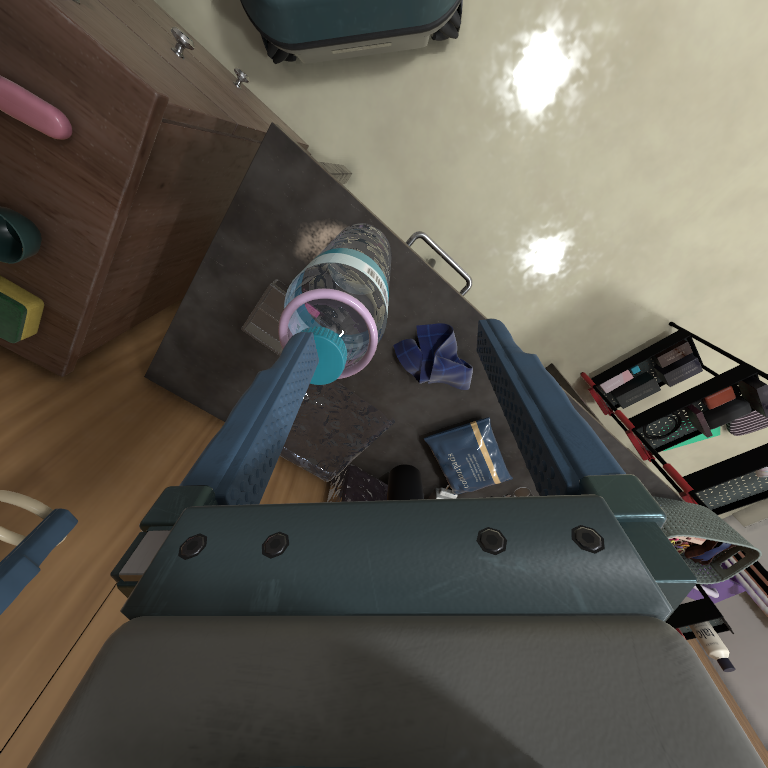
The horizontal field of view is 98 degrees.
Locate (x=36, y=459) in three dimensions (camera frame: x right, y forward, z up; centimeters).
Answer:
(-43.8, 41.6, -9.5)

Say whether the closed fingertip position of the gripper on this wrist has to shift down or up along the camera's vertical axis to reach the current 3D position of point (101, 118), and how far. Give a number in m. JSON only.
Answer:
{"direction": "up", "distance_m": 0.239}

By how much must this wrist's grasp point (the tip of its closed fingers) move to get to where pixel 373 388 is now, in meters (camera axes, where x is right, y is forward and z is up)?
(-0.024, 0.413, -0.030)

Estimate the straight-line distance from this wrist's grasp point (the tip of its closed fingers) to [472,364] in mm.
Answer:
406

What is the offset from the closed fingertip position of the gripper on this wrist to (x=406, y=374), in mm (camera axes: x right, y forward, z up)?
(33, 396, -5)

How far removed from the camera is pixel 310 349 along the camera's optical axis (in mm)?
160

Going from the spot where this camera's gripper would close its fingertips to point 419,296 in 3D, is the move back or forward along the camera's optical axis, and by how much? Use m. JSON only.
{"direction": "forward", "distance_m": 0.322}

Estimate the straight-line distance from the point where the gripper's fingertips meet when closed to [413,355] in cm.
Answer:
35.1

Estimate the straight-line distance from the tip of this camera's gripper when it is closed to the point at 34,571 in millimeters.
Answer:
292

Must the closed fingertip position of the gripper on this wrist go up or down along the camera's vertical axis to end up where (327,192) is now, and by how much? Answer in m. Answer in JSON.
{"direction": "up", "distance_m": 0.223}

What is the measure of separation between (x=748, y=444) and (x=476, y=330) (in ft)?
6.08

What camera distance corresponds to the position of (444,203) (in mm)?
1035

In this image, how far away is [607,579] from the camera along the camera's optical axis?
4.8 centimetres

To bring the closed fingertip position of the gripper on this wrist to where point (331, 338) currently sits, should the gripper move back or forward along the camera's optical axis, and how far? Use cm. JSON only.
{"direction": "forward", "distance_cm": 2.5}

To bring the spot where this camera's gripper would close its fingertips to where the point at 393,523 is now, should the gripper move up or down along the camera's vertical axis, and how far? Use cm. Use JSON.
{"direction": "down", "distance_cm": 4.7}

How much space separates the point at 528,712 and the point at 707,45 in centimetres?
142.8

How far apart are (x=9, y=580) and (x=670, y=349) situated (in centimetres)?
159.0

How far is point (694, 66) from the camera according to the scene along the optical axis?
2.784 feet

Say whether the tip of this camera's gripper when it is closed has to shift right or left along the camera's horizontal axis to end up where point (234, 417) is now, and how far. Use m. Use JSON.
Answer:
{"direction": "left", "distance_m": 0.055}

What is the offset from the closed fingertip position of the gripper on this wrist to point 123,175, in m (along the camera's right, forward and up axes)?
(-0.282, 0.183, 0.199)
